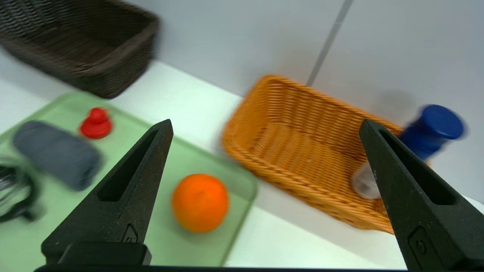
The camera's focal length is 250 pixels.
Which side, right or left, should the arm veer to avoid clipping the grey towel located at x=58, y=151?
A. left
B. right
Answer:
B.
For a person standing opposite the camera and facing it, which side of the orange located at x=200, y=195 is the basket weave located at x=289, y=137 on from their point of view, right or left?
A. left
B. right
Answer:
A.
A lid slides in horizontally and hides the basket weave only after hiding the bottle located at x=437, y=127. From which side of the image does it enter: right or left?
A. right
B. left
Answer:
A.
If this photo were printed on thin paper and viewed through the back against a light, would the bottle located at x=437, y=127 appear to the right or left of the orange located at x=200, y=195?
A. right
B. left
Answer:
B.
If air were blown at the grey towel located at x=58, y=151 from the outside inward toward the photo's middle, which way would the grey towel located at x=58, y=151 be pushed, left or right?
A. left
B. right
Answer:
B.
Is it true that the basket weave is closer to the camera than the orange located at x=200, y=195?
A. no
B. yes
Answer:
A.
